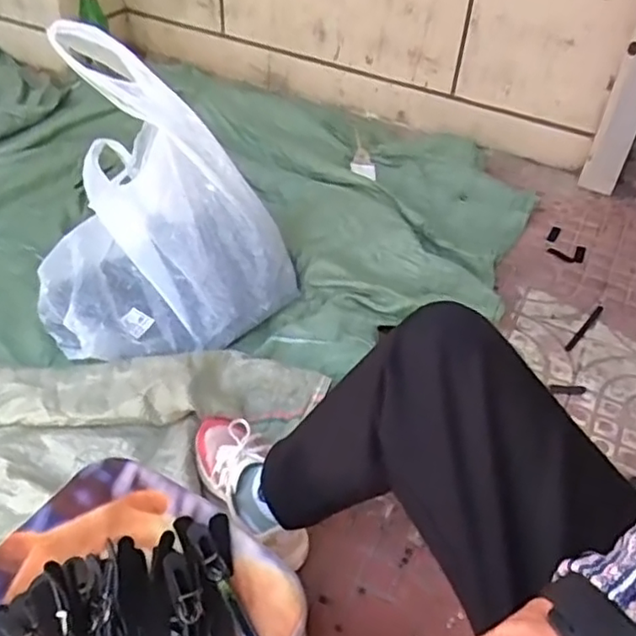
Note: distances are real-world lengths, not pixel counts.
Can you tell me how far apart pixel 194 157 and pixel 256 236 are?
15.9 cm

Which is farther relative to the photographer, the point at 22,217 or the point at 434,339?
the point at 22,217

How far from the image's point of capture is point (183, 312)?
1.050 m

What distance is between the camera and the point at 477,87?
5.058ft

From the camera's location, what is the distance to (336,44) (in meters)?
1.649

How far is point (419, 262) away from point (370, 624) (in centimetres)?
66.3

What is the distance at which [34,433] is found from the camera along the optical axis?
92.5 cm

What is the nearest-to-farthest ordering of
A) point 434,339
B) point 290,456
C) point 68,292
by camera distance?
point 434,339 → point 290,456 → point 68,292

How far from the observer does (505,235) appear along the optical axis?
1.358m

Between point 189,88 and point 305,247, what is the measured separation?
67.4 cm

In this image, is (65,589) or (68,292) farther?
(68,292)

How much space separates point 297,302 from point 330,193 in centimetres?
26.0

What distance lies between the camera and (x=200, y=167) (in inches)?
40.40

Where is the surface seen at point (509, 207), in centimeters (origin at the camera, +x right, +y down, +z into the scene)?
(41.5, -24.0, 139.1)

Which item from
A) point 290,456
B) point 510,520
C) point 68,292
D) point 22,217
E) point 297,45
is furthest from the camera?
point 297,45

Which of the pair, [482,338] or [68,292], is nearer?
[482,338]

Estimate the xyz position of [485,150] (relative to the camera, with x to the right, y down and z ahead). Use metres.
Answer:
(0.416, -0.417, 1.590)

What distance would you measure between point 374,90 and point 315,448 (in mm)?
1315

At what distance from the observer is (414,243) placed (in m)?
1.246

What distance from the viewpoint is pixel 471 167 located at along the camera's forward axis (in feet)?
4.618

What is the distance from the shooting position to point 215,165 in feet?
3.409

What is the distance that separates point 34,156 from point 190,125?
1.989ft

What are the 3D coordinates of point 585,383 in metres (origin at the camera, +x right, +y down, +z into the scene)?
(0.443, 0.109, 1.066)
